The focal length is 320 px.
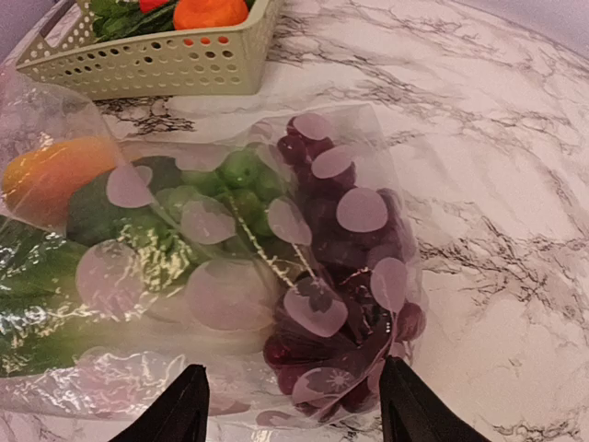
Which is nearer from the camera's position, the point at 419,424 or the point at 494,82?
the point at 419,424

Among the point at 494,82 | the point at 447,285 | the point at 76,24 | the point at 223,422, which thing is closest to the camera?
the point at 223,422

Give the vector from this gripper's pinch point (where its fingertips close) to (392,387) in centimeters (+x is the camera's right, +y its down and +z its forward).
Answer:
(2.9, -0.1, -1.2)

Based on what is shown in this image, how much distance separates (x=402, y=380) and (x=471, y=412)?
0.160 m

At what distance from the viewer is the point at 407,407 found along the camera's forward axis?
70 mm

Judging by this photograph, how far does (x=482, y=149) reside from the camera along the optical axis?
0.789ft

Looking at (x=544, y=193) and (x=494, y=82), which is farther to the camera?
(x=494, y=82)

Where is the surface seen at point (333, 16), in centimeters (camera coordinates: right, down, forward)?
(5.4, -23.9, 32.1)

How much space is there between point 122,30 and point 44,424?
0.427 metres

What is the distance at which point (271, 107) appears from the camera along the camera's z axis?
0.270 m

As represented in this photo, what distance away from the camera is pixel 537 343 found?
17.7cm

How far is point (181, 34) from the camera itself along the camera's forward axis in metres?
0.202

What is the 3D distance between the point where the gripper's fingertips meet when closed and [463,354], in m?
0.156

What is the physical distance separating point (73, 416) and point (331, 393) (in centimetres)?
21.7

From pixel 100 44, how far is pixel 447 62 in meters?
0.340

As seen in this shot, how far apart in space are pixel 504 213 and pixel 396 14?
270mm

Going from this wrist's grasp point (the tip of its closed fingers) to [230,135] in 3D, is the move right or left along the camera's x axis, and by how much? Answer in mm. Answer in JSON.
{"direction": "left", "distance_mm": 51}

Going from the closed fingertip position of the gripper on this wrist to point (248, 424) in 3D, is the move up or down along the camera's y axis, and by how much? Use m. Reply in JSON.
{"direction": "down", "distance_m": 0.085}

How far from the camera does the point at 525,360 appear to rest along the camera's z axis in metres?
0.174

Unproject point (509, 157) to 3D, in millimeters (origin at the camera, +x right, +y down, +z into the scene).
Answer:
(201, -55, 236)

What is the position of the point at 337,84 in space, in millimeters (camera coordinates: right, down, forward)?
(46, -125, 276)

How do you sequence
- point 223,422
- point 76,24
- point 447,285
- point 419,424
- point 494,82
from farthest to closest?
point 76,24 → point 494,82 → point 447,285 → point 223,422 → point 419,424

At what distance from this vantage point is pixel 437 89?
0.878 feet

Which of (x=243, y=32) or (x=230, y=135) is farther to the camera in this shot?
(x=230, y=135)

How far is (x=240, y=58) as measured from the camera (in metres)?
0.229

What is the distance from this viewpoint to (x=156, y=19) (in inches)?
12.13

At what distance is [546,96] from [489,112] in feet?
0.356
